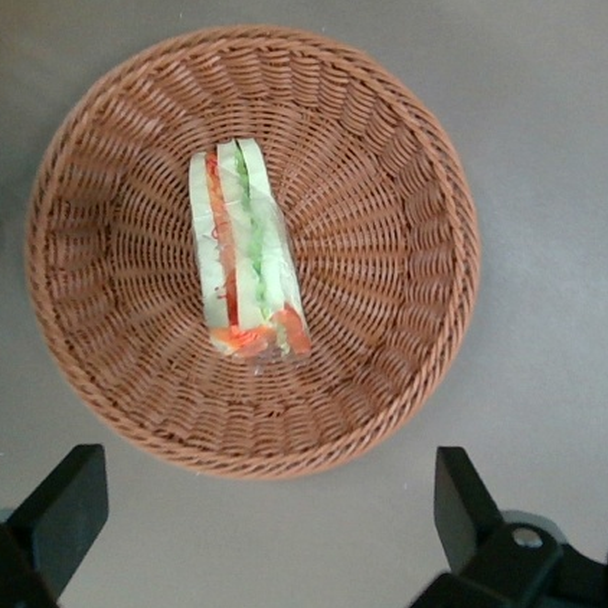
(1) Sharing only one half of the picture, left or right, which half would mostly leave out the round reddish-brown basket at pixel (x=430, y=182)?
Solution: Left
(2) Is the claim 'the round reddish-brown basket at pixel (x=430, y=182) is not on the left side of the photo' correct?
Solution: Yes
